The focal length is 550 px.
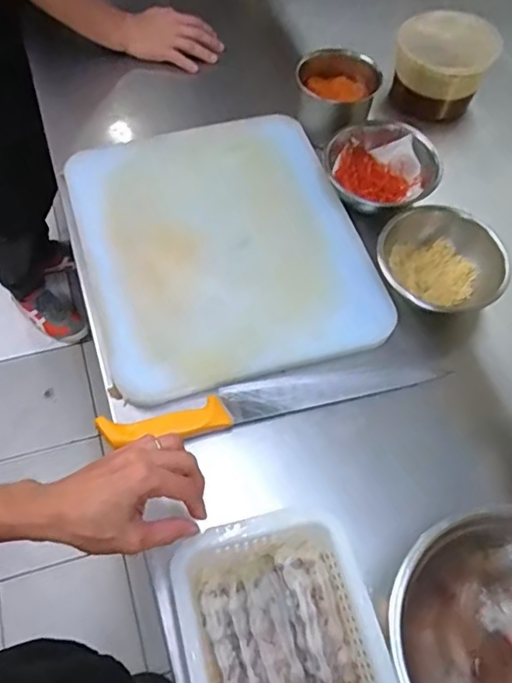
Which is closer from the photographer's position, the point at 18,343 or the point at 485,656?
the point at 485,656

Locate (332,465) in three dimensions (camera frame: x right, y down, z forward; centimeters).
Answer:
(8.5, 14.0, 61.8)

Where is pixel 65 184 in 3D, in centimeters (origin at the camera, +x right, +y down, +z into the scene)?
(-26.4, -21.6, 76.6)

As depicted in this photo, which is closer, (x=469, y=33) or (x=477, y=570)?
(x=477, y=570)

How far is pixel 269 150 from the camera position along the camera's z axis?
0.78m

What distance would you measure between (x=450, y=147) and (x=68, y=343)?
3.789 feet

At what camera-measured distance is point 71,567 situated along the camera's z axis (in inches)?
50.97

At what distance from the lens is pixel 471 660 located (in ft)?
1.59

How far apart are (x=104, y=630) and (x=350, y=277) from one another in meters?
1.03

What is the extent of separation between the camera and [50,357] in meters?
1.57

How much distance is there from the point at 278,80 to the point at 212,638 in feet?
3.37

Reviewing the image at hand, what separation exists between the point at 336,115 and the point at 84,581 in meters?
1.14

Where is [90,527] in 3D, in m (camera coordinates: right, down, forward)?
(-0.127, 0.143, 0.410)

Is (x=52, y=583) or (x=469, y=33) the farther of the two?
(x=52, y=583)

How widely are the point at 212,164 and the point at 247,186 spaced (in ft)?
0.21

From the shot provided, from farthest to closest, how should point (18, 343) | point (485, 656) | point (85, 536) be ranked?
point (18, 343) > point (485, 656) > point (85, 536)

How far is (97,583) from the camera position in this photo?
1277 millimetres

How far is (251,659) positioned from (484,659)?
0.21 meters

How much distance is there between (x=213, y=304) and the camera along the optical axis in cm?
68.1

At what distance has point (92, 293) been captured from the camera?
27.02 inches

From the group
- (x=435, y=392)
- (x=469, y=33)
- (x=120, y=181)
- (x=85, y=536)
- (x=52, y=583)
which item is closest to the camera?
(x=85, y=536)

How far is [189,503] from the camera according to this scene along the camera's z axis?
459 millimetres

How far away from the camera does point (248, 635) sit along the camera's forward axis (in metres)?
0.49
